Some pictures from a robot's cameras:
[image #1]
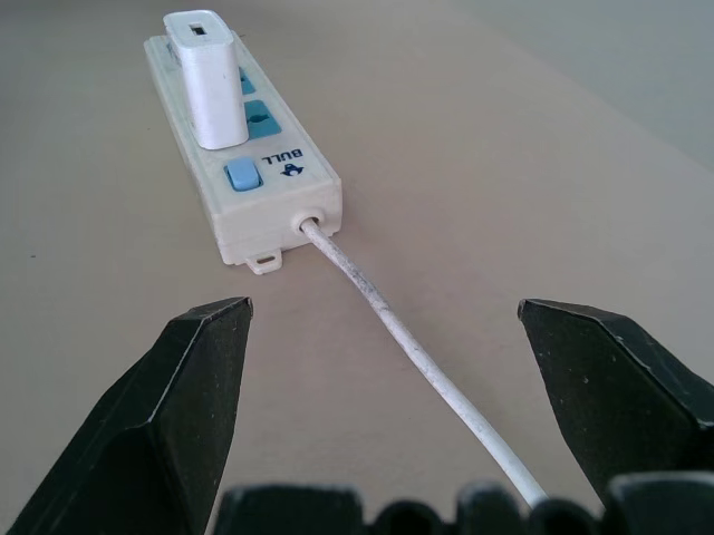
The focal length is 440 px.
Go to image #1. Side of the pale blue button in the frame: left.
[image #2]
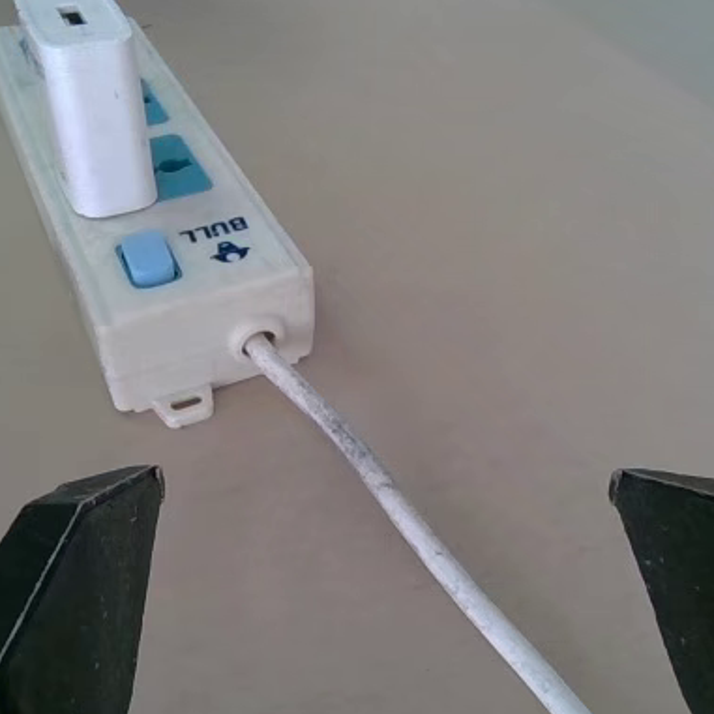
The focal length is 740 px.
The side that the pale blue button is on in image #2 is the left.
